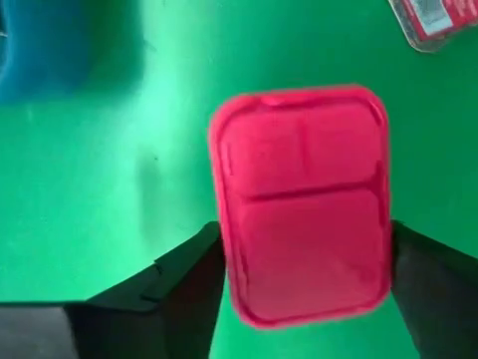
**Question:** Robot, how far forward along the gripper's pointing direction is the blue tray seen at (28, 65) from your fingertips?
**Answer:** 2.1 cm

**Question:** Tell me how the hand must move, in its own frame, to be at the red lid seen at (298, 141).
**Answer:** left: 0.4 cm, up: 3.7 cm, back: 1.6 cm

**Question:** how much do i slide the jaws over and up or down so they're lined up on the blue tray
**Answer:** left: 9.5 cm, up: 5.6 cm

